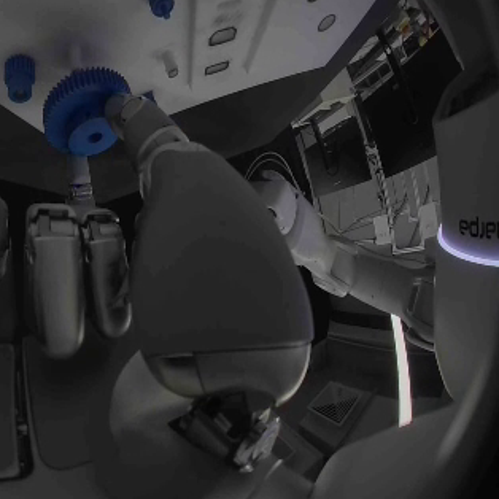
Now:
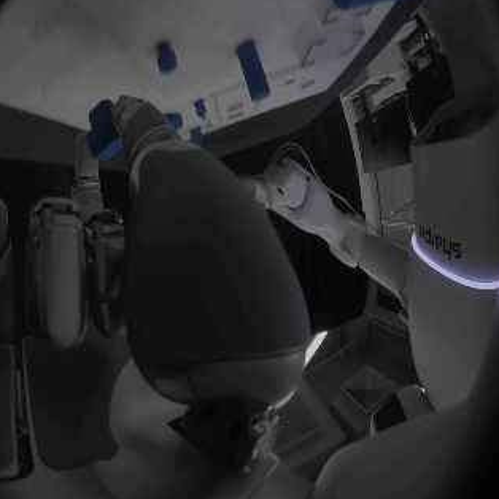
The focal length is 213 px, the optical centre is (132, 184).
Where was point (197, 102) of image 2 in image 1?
out of view
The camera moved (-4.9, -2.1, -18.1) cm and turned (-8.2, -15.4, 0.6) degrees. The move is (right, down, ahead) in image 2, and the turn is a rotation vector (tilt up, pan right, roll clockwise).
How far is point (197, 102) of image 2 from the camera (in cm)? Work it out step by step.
Same point in image 1: out of view, so can't triangulate
Depth ≈ 26.3 cm
